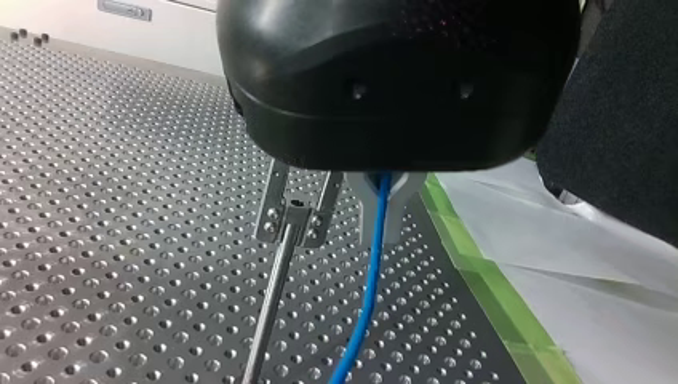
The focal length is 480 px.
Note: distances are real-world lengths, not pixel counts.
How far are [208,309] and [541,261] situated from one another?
1.192 feet

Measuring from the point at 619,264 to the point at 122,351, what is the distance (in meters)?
0.55

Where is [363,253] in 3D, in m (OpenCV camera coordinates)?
(0.017, 0.042, 0.435)

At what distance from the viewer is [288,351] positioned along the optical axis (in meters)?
0.30

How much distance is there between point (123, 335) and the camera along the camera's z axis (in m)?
0.28

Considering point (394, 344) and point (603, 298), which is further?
point (603, 298)

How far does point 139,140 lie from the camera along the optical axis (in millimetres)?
511

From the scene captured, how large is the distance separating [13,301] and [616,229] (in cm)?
74.6

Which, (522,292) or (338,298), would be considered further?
(522,292)

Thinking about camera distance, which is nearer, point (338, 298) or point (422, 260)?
point (338, 298)

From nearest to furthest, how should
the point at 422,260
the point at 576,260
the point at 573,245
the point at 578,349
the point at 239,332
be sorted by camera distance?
the point at 239,332 < the point at 578,349 < the point at 422,260 < the point at 576,260 < the point at 573,245

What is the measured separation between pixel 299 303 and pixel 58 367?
5.97 inches

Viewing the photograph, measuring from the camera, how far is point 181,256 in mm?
358

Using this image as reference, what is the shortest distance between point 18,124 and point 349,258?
0.35 m

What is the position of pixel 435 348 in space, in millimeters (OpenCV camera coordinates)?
(65, 100, 347)

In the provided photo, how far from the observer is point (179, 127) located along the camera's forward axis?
1.879 feet

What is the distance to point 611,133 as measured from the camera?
0.77 m

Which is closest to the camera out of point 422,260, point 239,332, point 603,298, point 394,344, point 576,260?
point 239,332

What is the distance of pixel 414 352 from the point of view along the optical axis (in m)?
0.34

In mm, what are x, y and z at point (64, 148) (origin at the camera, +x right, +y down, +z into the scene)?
(-261, -55, 456)

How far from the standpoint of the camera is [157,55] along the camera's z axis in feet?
3.85

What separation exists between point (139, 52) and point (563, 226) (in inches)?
39.95

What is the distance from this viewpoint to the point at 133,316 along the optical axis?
0.970 ft
